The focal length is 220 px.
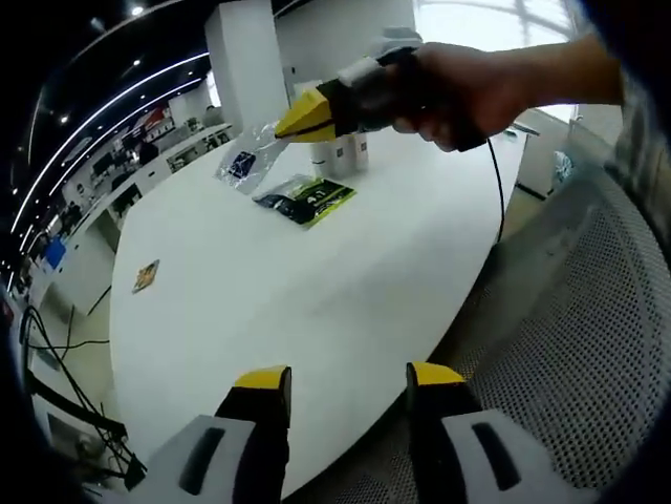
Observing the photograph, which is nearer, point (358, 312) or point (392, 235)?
point (358, 312)

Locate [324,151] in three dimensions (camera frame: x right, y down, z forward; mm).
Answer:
(-37, -196, 346)

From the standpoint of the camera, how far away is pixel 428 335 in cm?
17.8

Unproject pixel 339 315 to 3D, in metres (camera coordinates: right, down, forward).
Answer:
(-0.006, 0.046, 0.203)

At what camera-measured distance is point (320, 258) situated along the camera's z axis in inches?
10.01

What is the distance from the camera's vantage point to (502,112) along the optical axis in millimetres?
120

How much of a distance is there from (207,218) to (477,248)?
450mm

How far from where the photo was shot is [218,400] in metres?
0.149

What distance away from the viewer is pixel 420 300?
0.664 ft

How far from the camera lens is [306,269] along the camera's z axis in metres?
0.246

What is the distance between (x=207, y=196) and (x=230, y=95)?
256.3 centimetres

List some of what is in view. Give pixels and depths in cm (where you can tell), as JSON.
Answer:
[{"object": "white table", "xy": [314, 305], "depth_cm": 21.3}, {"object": "clear plastic bag", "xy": [244, 162]}, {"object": "small gold card", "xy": [146, 274]}, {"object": "mesh chair", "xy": [566, 347]}]

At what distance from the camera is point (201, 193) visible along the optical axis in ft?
1.496

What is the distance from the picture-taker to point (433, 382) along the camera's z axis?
0.080 m

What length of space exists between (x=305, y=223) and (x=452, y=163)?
34.6cm

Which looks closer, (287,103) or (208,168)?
(208,168)

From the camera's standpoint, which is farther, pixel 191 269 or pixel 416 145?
pixel 416 145

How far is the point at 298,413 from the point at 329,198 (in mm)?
290
